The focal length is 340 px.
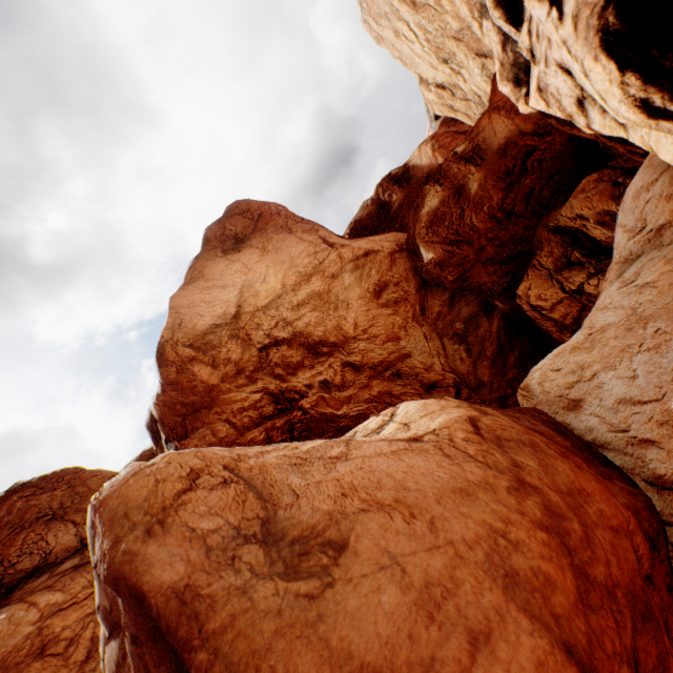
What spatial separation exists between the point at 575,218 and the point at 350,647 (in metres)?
14.6

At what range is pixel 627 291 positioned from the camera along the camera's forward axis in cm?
713

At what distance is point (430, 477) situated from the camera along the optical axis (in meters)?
5.01

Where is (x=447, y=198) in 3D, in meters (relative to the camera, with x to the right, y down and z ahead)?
(5.66, -7.06, 17.17)

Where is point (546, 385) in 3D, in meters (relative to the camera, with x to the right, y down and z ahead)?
(5.30, 1.24, 8.50)

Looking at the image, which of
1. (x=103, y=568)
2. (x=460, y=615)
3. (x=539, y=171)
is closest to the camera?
(x=460, y=615)

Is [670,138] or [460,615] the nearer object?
[460,615]

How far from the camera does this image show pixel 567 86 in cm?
741

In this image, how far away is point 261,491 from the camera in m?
5.32

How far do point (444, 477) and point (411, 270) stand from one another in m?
15.6

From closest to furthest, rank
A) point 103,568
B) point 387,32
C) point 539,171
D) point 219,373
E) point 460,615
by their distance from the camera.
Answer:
1. point 460,615
2. point 103,568
3. point 539,171
4. point 219,373
5. point 387,32

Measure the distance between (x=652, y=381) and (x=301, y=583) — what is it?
7.33 meters

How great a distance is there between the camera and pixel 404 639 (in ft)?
10.2

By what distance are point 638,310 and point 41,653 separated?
60.8 ft

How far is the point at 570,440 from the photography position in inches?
301

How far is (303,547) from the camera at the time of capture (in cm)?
425

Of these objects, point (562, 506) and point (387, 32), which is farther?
point (387, 32)

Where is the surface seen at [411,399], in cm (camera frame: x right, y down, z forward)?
(405, 337, 1812)

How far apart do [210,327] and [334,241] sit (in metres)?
9.47

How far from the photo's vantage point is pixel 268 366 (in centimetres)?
1856

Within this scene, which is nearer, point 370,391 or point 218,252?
point 370,391

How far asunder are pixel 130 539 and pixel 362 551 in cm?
305

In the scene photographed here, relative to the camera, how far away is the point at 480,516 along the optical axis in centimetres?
428
